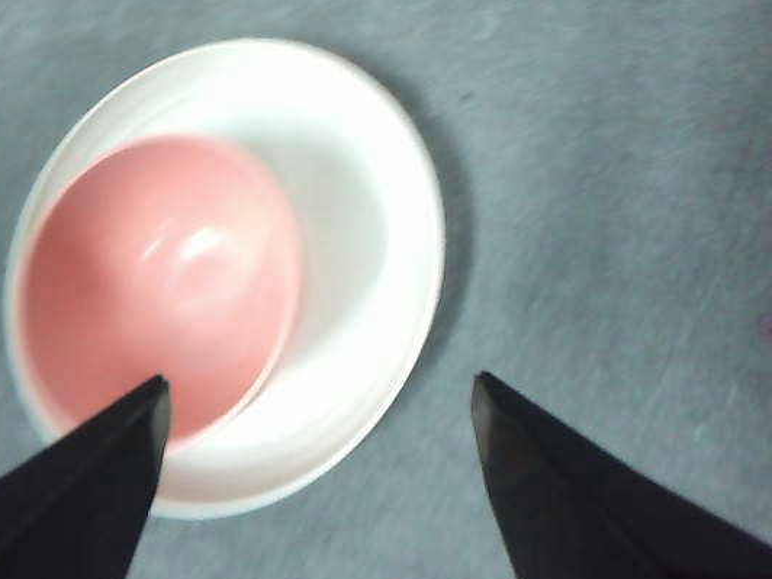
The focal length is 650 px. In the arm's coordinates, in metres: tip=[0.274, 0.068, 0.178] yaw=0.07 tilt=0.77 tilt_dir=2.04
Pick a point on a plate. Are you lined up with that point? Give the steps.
Plate: pixel (372, 214)
Spot straight below the gripper: (452, 430)
Offset right in the image ≈ -0.028 m
Offset up in the image ≈ 0.091 m
Image right, in the arm's axes = (cos(yaw), sin(yaw)) = (cos(0.07), sin(0.07)) = (0.998, 0.070)
Image up, in the arm's axes = (-sin(yaw), cos(yaw)) = (-0.070, 0.998)
Move = offset right · image right + offset up · image up = -0.028 · (0.998, 0.070) + 0.091 · (-0.070, 0.998) = (-0.034, 0.089) m
Goal = tip + move = (0.274, 0.068) + (-0.034, 0.089) = (0.240, 0.157) m
Length of the move = √((-0.034)² + 0.089²) = 0.095 m
Lined up (within 0.02 m)? 0.095 ≥ 0.02, so no
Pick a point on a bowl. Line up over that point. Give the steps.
Bowl: pixel (155, 286)
Spot straight below the gripper: (452, 430)
Offset right in the image ≈ -0.134 m
Offset up in the image ≈ 0.066 m
Image right, in the arm's axes = (cos(yaw), sin(yaw)) = (cos(0.07), sin(0.07)) = (0.998, 0.070)
Image up, in the arm's axes = (-sin(yaw), cos(yaw)) = (-0.070, 0.998)
Move = offset right · image right + offset up · image up = -0.134 · (0.998, 0.070) + 0.066 · (-0.070, 0.998) = (-0.138, 0.056) m
Goal = tip + move = (0.274, 0.068) + (-0.138, 0.056) = (0.136, 0.124) m
Length of the move = √((-0.138)² + 0.056²) = 0.149 m
Lined up already (within 0.02 m)? 0.149 ≥ 0.02, so no
